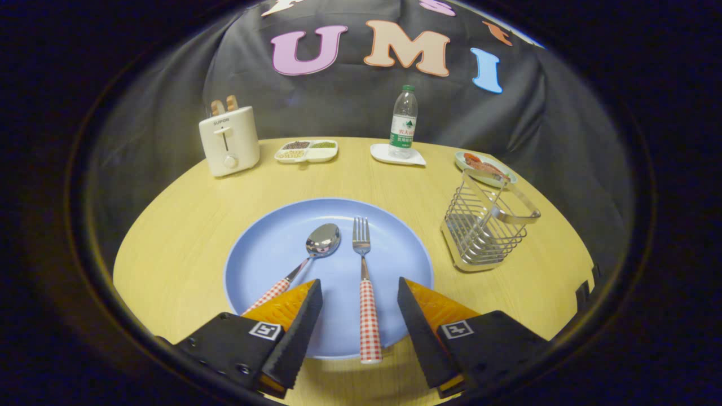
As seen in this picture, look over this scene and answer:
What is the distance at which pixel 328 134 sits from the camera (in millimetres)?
659

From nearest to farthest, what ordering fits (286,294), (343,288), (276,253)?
(286,294) < (343,288) < (276,253)

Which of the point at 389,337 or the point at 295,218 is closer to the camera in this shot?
the point at 389,337

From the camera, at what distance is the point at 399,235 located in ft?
0.67

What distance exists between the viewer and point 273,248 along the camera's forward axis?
0.631 feet

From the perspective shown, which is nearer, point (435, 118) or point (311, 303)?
point (311, 303)

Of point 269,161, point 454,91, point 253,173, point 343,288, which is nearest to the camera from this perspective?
point 343,288

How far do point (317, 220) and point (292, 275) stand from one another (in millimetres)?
100

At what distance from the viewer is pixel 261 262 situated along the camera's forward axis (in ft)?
0.57

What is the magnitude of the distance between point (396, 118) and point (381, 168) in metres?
0.16

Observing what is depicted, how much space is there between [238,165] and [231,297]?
344 mm

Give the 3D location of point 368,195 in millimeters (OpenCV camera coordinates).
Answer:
(7, -29, 311)

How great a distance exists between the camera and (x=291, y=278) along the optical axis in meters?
0.14

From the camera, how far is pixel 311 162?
1.329 feet

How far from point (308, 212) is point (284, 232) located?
0.04 metres

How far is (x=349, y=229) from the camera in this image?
0.746 ft

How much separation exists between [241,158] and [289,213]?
251 mm

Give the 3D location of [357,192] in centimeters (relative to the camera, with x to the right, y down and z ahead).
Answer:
(-1.3, -3.7, 31.9)

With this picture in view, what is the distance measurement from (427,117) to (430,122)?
0.03 m

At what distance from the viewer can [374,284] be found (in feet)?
0.55

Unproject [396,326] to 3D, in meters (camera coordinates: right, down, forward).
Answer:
(0.027, 0.112, 0.125)

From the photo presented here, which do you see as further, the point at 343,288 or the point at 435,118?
the point at 435,118

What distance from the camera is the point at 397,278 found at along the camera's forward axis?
172 mm
